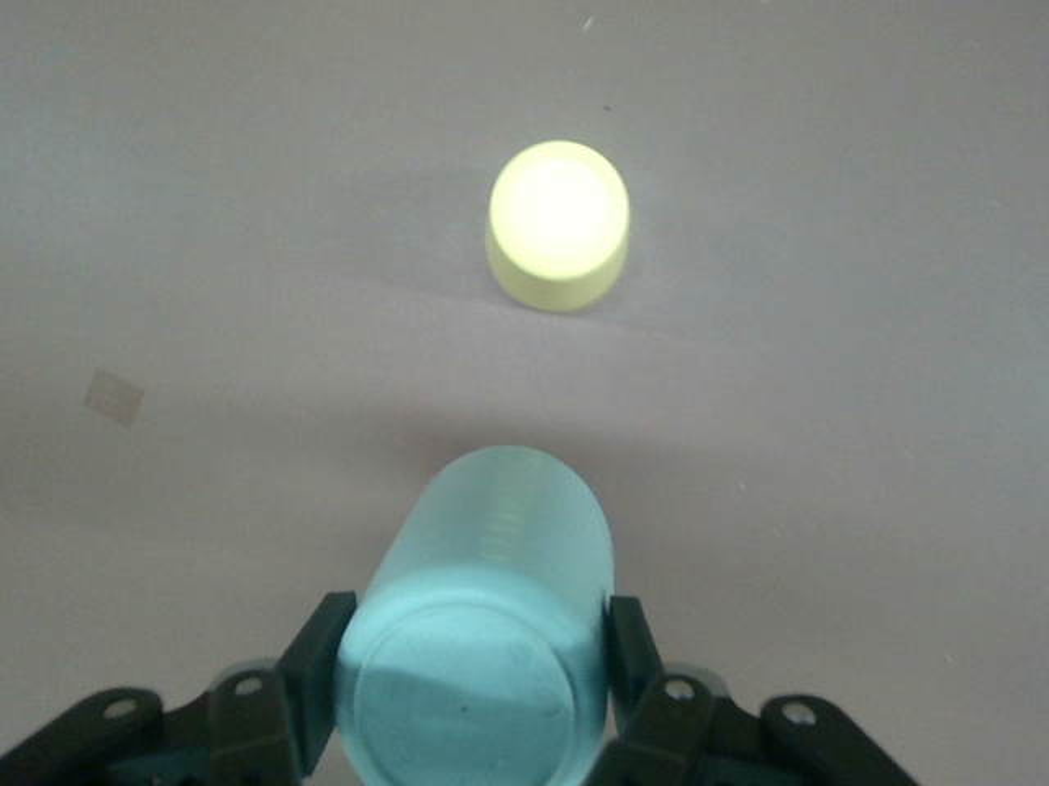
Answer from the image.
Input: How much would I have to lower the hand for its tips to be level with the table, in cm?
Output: 18.6
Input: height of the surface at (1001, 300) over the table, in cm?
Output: 0.0
